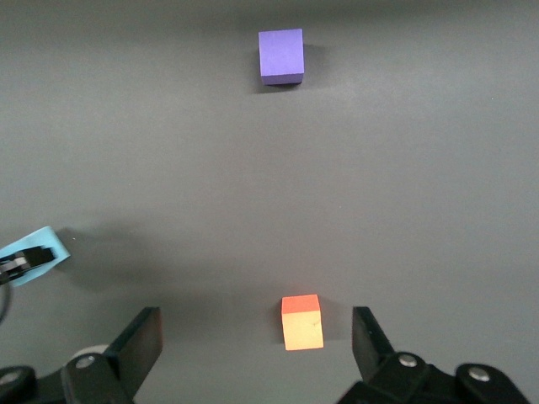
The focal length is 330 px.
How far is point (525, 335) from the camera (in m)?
0.56
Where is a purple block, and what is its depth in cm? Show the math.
Location: (280, 46)
Edges: (260, 58), (302, 55)
Size in the image = sqrt((302 - 260)^2 + (58 - 55)^2) = 42 px
Real size: about 6.0 cm
Distance from the camera = focal length * real size / size in the image = 330 * 6.0 / 42 = 47.1 cm
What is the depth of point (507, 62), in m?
0.51
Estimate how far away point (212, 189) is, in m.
0.55
